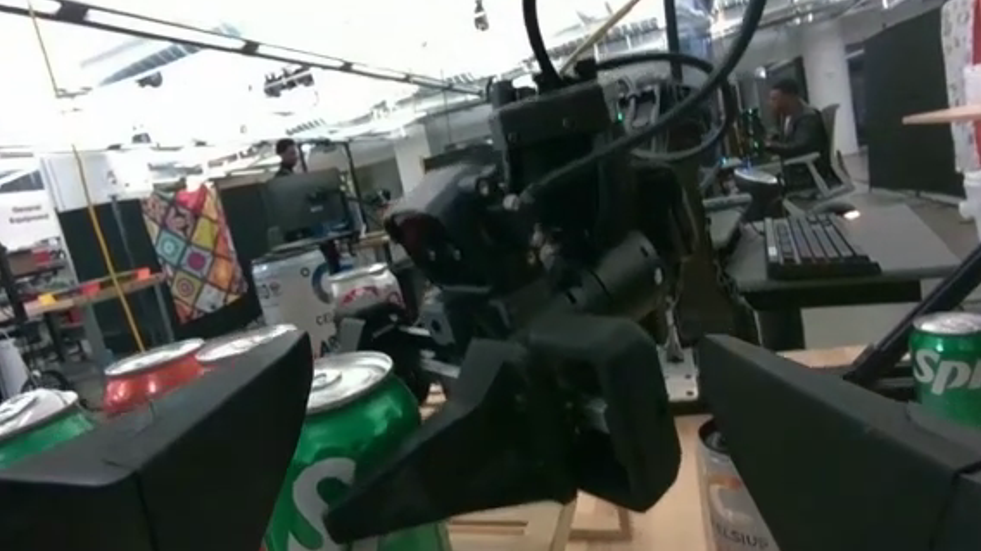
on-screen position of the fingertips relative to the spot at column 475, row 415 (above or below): Above.
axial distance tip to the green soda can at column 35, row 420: 3.9 inches.
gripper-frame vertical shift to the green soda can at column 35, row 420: Down: 3.5 inches.
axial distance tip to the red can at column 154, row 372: 6.5 inches.
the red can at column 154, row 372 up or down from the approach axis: Down.
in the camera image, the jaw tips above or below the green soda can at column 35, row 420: Above.
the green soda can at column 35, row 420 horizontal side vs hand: Left.
